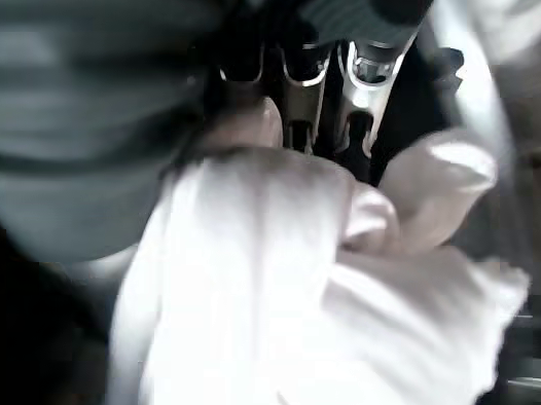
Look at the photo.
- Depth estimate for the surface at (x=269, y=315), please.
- About 6.9 cm.
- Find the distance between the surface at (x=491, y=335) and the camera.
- About 8.1 cm.
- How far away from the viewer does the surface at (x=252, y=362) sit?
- About 6.7 cm.
